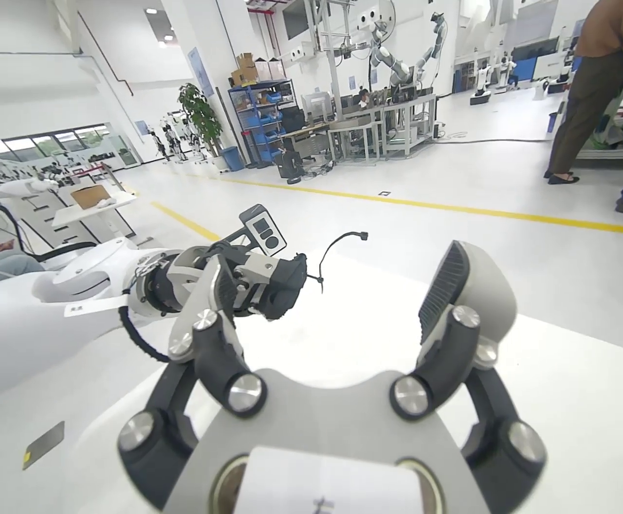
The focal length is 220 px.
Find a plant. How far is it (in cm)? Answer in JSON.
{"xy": [193, 100], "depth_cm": 441.6}
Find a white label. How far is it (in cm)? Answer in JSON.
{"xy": [282, 481], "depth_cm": 4.3}
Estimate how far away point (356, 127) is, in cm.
363.5
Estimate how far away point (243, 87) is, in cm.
417.1
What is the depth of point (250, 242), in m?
0.282
